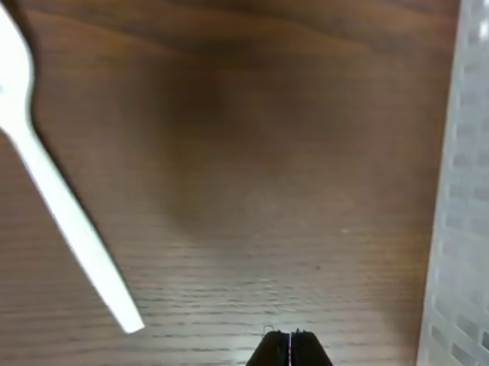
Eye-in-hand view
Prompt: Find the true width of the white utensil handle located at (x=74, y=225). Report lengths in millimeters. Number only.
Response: 14

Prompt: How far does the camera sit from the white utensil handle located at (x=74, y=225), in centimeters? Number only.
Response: 17.1

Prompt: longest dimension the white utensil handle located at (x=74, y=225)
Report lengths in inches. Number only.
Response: 4.1

